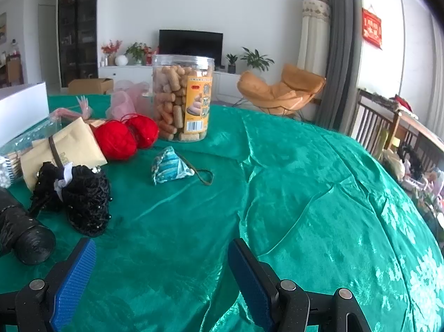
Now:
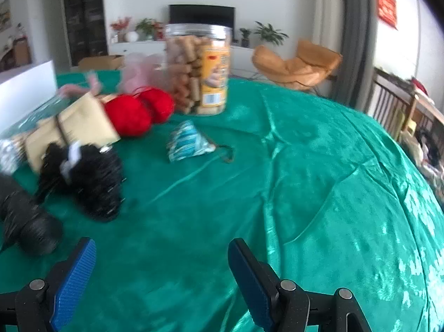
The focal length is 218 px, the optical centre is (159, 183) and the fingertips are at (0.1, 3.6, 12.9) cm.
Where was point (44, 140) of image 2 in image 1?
[38, 159]
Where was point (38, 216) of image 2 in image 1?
[34, 227]
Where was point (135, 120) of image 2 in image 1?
[122, 145]
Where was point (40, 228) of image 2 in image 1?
[35, 239]
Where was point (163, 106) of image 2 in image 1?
[148, 132]
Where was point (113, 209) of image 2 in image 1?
[102, 224]
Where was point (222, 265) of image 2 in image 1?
[199, 274]
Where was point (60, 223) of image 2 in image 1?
[53, 235]
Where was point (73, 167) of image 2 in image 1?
[65, 185]
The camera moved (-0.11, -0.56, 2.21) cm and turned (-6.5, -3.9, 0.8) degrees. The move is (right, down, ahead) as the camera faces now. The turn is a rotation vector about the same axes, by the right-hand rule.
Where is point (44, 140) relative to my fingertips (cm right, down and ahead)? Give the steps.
In image 1: (38, 159)
Lens distortion: too large to triangulate
Estimated depth ≈ 23.7 cm
Right of the camera ≈ -14.1 cm
Down from the camera ≈ -5.3 cm
Offset = (right, down, depth) - fingertips = (-14.1, -5.3, 23.7) - (0.1, 3.6, 12.9) = (-14.2, -8.9, 10.8) cm
If I closed now, would that point be between the fingertips? no
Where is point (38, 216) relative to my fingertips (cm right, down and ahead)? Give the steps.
In image 1: (34, 227)
Lens distortion: too large to triangulate
Estimated depth ≈ 14.7 cm
Right of the camera ≈ -9.2 cm
Down from the camera ≈ 2.5 cm
Offset = (right, down, depth) - fingertips = (-9.2, 2.5, 14.7) - (0.1, 3.6, 12.9) = (-9.3, -1.1, 1.8) cm
If I closed now, would that point be between the fingertips? no
